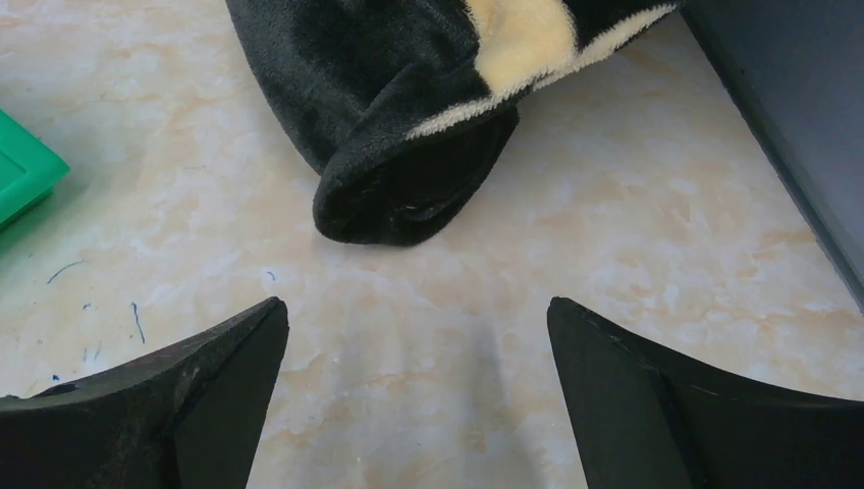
How far is the green plastic bin at (34,167) in front of your fingers, counting only the gripper's forward direction (centimetres)? Number only.
9.2
Is the green plastic bin at (34,167) positioned to the left or right of the gripper in this frame?
left
